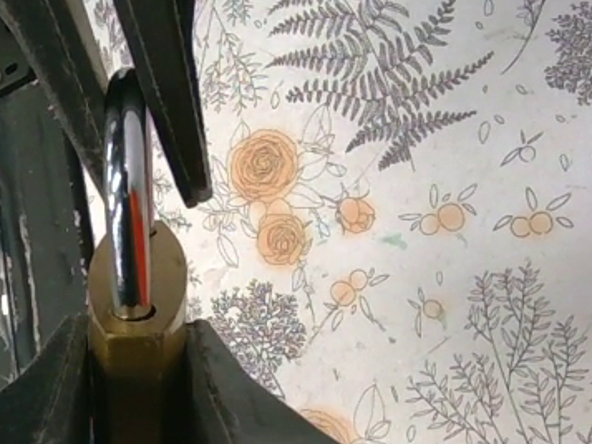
Question: Is the point at (135,260) located more distant from the camera compared to the point at (461,25)? Format: JSON
Answer: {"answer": false}

Question: Tell me how far into the scene the point at (481,317) sits, measured from the camera. Use m. Format: JSON
Answer: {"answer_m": 0.339}

Question: distance from the point at (576,161) to the point at (286,70) (m)? Format: JSON
Answer: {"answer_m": 0.146}

Question: How far does the point at (286,70) lie from the point of view of this shot (m)? Format: JSON
Answer: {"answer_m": 0.392}

Question: Tell me whether the point at (131,269) is closer to the camera than the point at (576,161). Format: JSON
Answer: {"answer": true}

Question: Tell me how far into the scene the point at (516,252) sits, measured from the camera. Use m. Format: JSON
Answer: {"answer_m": 0.338}

